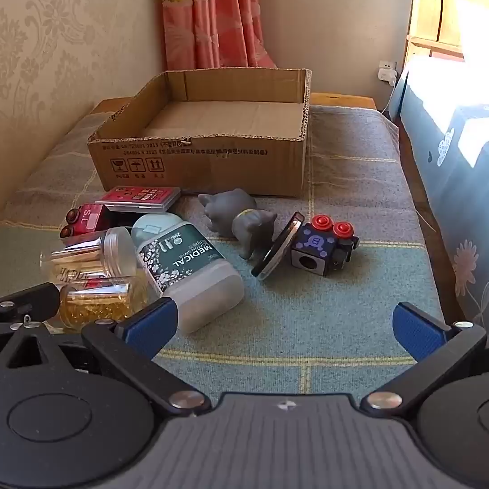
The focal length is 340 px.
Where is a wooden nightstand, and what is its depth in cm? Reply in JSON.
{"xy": [338, 100], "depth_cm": 58.3}
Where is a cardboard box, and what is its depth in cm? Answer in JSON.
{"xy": [228, 140], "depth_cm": 32.8}
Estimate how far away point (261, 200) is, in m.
0.379
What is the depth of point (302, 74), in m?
0.508
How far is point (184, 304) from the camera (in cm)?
23.4
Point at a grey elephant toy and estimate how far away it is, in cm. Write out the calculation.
Location: (233, 214)
Opposite edges: (221, 235), (253, 198)
Size in pixels = √((253 - 221)² + (235 - 198)²) = 49 px
True size ≈ 4.7 cm
Distance from the camera = focal length · true size / size in pixels = 340 · 4.7 / 49 = 32.6 cm
